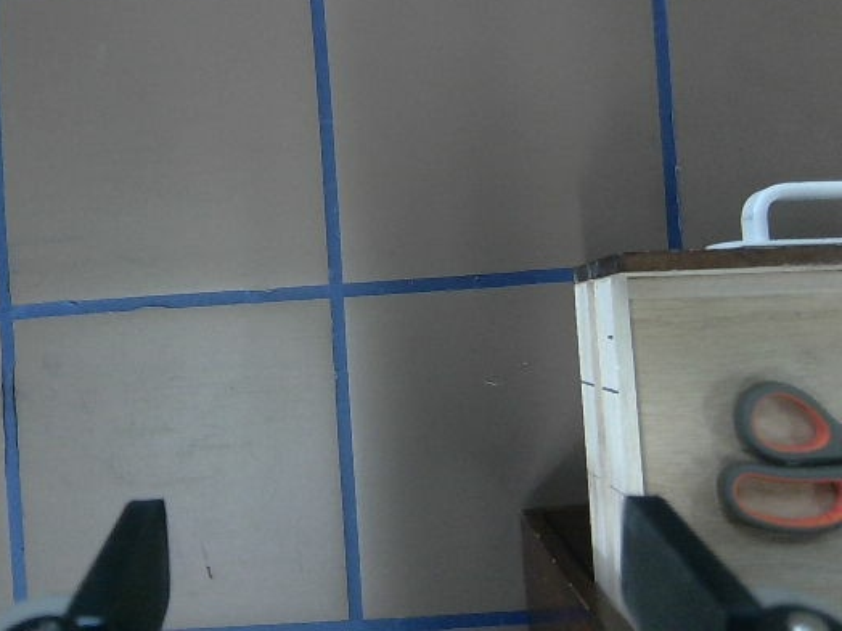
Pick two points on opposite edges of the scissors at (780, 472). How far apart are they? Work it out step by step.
Actual size ≈ 7.8 cm
Endpoints: (780, 382), (780, 532)
Apparent size = 532 − 382 = 150 px
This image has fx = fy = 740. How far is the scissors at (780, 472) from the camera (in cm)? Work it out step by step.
Depth = focal length × actual size / apparent size = 740 × 7.8 / 150 = 38.5 cm
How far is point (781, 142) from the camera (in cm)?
52.6
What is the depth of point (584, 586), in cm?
39.1
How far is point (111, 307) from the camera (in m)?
0.539
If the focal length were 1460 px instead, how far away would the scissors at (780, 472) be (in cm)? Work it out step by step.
Depth = focal length × actual size / apparent size = 1460 × 7.8 / 150 = 75.9 cm
